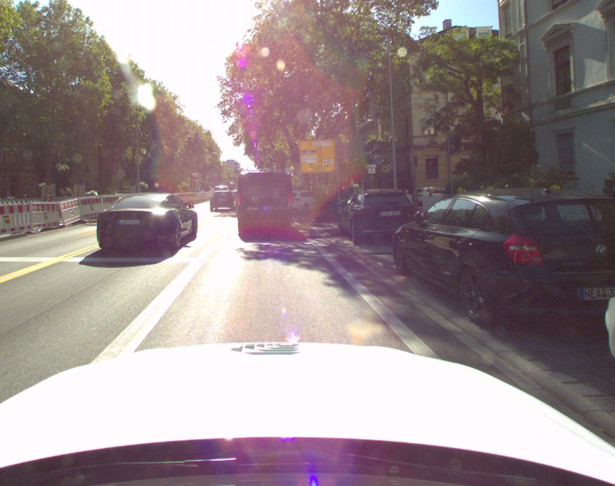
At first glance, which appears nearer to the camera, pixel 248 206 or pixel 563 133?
pixel 248 206

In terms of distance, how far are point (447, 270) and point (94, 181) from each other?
8003 centimetres

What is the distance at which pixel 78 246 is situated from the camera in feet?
34.6

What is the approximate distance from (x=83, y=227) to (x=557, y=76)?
21.5 meters

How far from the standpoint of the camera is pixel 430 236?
19.3 ft

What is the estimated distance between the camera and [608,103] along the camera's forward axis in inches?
659

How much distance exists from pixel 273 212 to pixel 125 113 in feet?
120

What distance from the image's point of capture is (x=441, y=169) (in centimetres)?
3730

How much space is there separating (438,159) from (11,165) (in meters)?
48.9

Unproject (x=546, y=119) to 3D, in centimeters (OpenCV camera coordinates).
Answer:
(1094, -574, 2021)

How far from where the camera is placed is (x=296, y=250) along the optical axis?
10.4 meters

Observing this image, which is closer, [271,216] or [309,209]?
[271,216]

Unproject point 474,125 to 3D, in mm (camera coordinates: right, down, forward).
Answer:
(7983, -5720, 20761)

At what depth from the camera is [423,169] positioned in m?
37.2

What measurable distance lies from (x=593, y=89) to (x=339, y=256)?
14876 mm

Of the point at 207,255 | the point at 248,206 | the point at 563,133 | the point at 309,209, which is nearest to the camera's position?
the point at 207,255

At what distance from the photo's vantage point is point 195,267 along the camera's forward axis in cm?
804

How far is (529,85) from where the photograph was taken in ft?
69.1

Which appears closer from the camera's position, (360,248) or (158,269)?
(158,269)

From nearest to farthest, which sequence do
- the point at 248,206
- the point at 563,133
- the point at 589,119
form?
1. the point at 248,206
2. the point at 589,119
3. the point at 563,133

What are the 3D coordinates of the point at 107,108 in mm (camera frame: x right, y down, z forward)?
(-21817, -14309, 41481)

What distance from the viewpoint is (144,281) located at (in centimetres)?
689

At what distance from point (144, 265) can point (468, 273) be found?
6.01 metres
